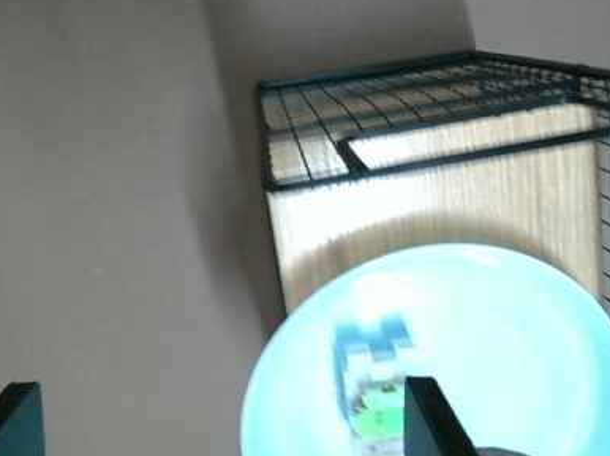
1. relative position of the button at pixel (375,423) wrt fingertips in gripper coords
right by 2.3 inches, then down by 2.5 inches, then forward by 4.0 inches
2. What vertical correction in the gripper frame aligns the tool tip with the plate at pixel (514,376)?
down by 2.2 inches
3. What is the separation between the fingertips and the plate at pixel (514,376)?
7.7 inches
